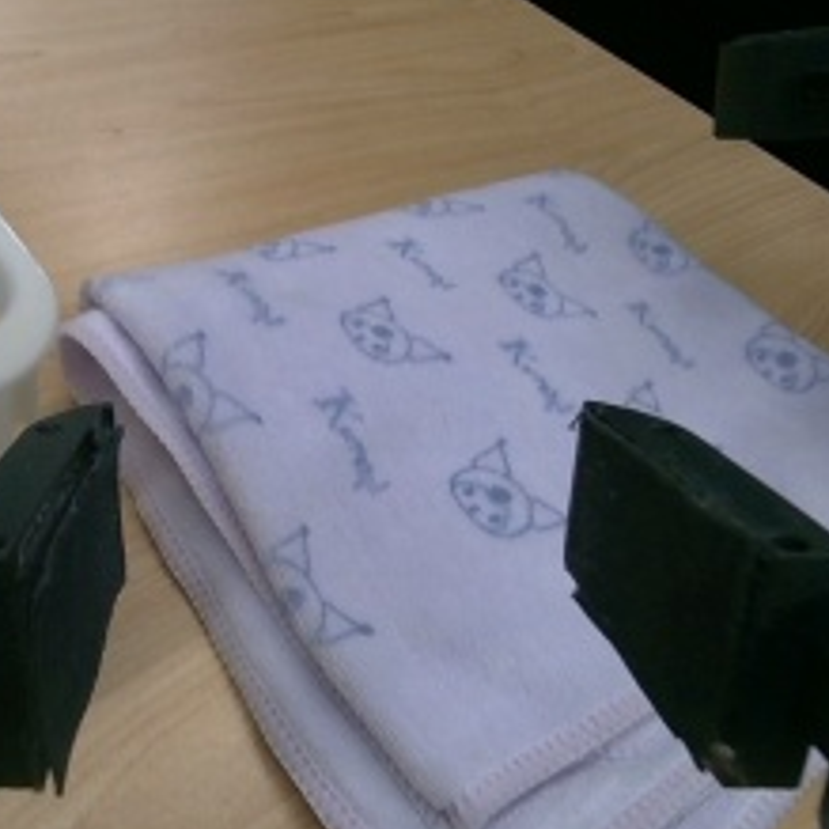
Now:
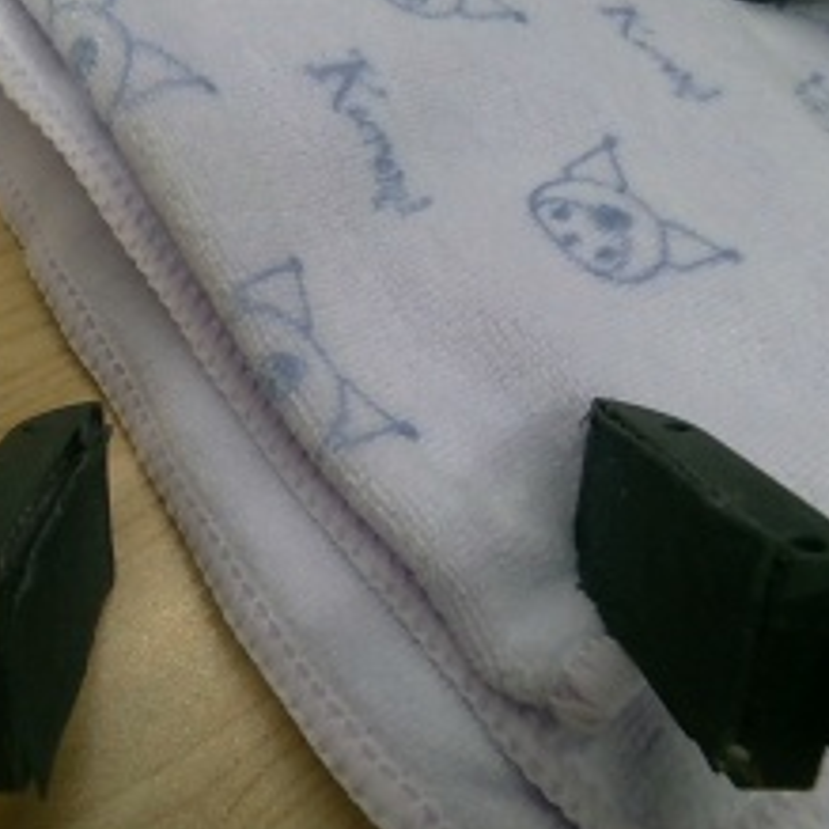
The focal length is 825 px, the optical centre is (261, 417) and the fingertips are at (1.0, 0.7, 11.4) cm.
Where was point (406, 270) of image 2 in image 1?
[373, 529]
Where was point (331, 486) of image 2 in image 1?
[319, 666]
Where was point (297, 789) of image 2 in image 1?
out of view
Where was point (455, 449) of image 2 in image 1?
[396, 640]
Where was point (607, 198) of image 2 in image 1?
[497, 481]
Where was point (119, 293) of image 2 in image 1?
[200, 536]
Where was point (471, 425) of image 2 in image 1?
[406, 625]
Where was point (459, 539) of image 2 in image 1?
[395, 698]
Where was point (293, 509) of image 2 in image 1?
[304, 676]
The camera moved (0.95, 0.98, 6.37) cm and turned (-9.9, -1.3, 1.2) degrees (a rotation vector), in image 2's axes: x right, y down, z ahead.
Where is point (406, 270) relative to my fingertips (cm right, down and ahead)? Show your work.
Same point in image 1: (373, 529)
Lens distortion: small
Without the rotation = (373, 529) rotated by (9.9, 1.3, -1.2) degrees = (392, 383)
Disparity in y = 383 - 270 = 113 px
Pixels from centre = 383 - 417 = -34 px
Depth = (focal length * move down - pixels from centre * move ahead) / disparity = (825 * 0.98 - (-34) * 6.37) / 113 = (808.5 - (-216.58)) / 113 = 1025.08 / 113 = 9.1 cm
Right of the camera = (x - centre x) * depth / focal length = (406 - 261) * 9.1 / 825 = 1.6 cm
Down from the camera = (y - centre y) * depth / focal length = (270 - 417) * 9.1 / 825 = -1.6 cm
From the fingertips = (right, down, depth) - fingertips = (1.6, -1.6, 9.1) - (1.0, 0.7, 11.4) = (0.6, -2.3, -2.3) cm
Would the fingertips close on that exact spot? no
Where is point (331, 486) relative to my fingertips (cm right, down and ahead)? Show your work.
Same point in image 1: (319, 666)
Lens distortion: too large to triangulate
Depth by eye ~ 8.9 cm
Right of the camera = (x - centre x) * depth / focal length = (331 - 261) * 8.9 / 825 = 0.8 cm
Down from the camera = (y - centre y) * depth / focal length = (486 - 417) * 8.9 / 825 = 0.7 cm
From the fingertips = (right, down, depth) - fingertips = (0.8, 0.7, 8.9) - (1.0, 0.7, 11.4) = (-0.2, 0.0, -2.5) cm
Would the fingertips close on that exact spot? yes
